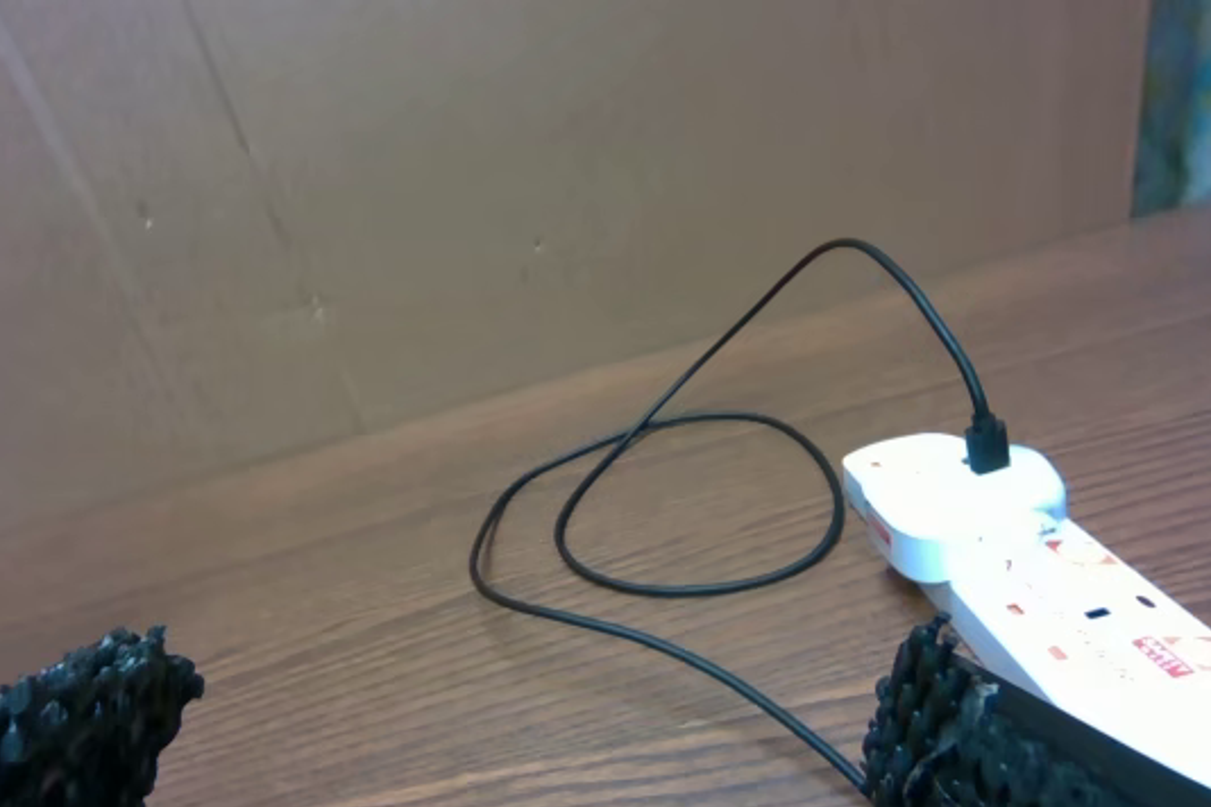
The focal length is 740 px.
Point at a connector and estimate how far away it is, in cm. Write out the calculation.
Pixel: (985, 434)
Opposite edges: (987, 415), (987, 472)
Span in pixels = 472 − 415 = 57 px
Real span ≈ 2.3 cm
Distance from the camera = focal length × real span ÷ span in pixels = 740 × 2.3 ÷ 57 = 29.9 cm
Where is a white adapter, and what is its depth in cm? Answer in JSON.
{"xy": [1071, 626], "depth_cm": 25.4}
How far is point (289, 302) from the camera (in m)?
0.61
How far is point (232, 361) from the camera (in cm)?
62.6
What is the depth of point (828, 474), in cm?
41.7
